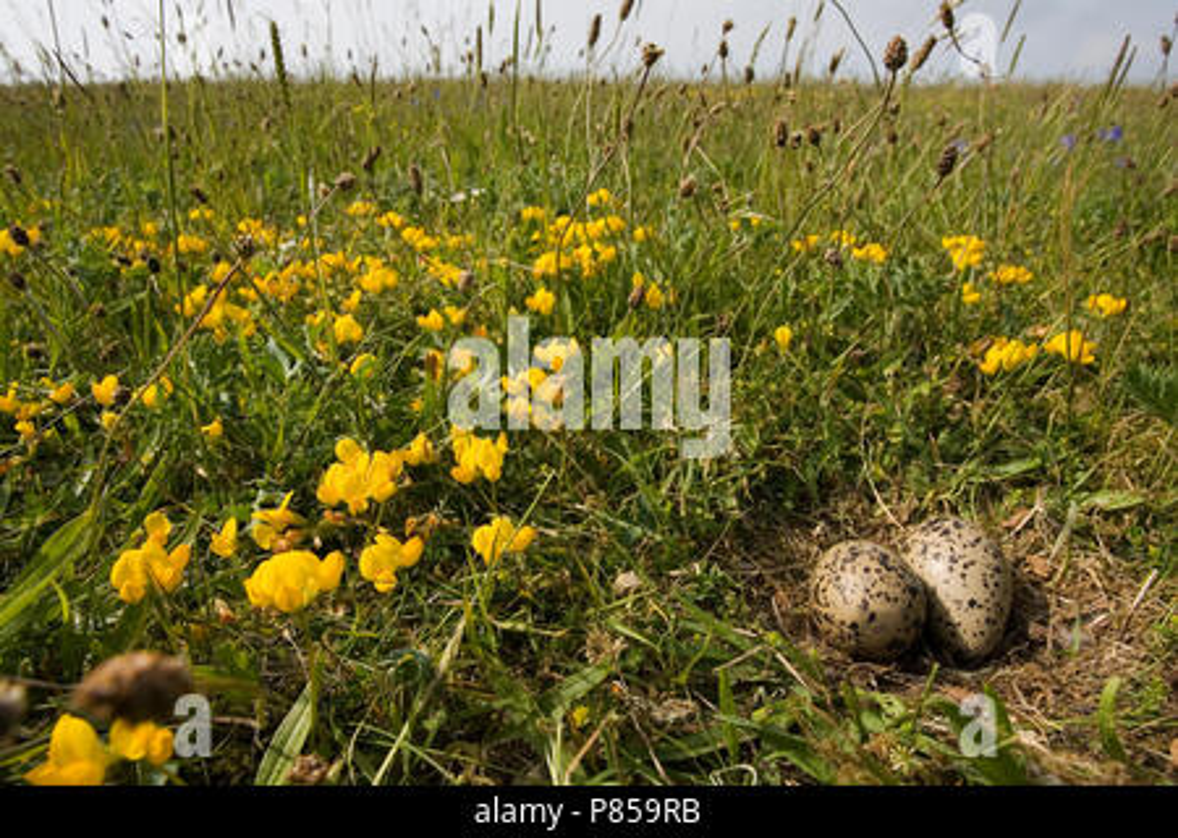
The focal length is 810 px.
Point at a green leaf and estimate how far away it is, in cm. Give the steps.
Pixel: (286, 742)
Edge pixels: (265, 784), (310, 684)
Span in the image = sqrt((310 - 265)^2 + (784 - 684)^2) = 110 px
Actual span: about 3.0 cm
Depth = focal length * actual span / span in the image = 810 * 3.0 / 110 = 22.1 cm
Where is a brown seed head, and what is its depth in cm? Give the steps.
Pixel: (134, 687)
Edge pixels: (74, 697), (189, 679)
Span in the image = sqrt((189 - 74)^2 + (697 - 679)^2) = 116 px
Actual span: about 2.1 cm
Depth = focal length * actual span / span in the image = 810 * 2.1 / 116 = 14.7 cm
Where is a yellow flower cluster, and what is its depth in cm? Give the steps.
Pixel: (92, 755)
Edge pixels: (24, 776), (171, 737)
Span in the image = sqrt((171 - 24)^2 + (776 - 737)^2) = 152 px
Actual span: about 3.4 cm
Depth = focal length * actual span / span in the image = 810 * 3.4 / 152 = 18.1 cm
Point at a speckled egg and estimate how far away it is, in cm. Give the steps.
Pixel: (962, 585)
Edge pixels: (941, 519), (982, 655)
Span in the image = sqrt((982 - 941)^2 + (655 - 519)^2) = 142 px
Actual span: about 5.2 cm
Depth = focal length * actual span / span in the image = 810 * 5.2 / 142 = 29.7 cm
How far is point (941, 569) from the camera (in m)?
0.30
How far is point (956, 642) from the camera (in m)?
0.29
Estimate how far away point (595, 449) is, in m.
0.34
